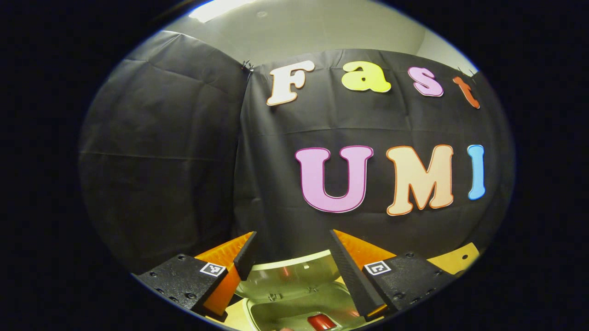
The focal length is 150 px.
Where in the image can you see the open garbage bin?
(299,308)

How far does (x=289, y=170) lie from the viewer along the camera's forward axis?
0.611 m

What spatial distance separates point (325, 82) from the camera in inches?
22.43

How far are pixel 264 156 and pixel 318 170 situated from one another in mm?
267

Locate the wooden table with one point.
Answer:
(460, 258)

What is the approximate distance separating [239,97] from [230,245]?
80.1cm

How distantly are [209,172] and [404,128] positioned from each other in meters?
0.807

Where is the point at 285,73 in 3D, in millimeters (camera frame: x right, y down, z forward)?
(-47, -591, 649)

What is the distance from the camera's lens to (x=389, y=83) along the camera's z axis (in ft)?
1.473

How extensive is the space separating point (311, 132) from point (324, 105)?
0.156 metres

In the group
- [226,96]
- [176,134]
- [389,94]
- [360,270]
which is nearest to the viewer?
[360,270]

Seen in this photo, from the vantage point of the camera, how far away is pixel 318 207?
558 mm

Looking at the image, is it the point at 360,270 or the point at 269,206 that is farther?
the point at 269,206

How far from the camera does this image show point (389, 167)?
1.498 feet

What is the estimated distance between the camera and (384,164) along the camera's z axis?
0.465 meters

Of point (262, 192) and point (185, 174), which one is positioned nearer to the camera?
point (185, 174)

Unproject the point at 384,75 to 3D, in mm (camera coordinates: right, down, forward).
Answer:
(424, -492, 456)

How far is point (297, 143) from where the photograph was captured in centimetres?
60.3

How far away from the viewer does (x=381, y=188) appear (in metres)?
0.466
